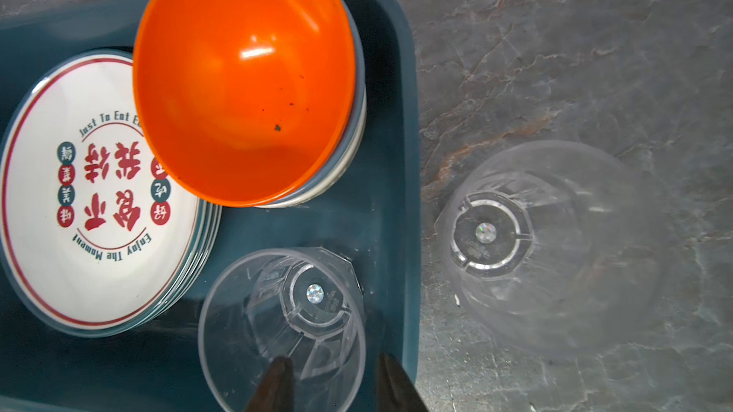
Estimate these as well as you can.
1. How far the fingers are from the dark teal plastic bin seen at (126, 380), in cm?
Around 20 centimetres.
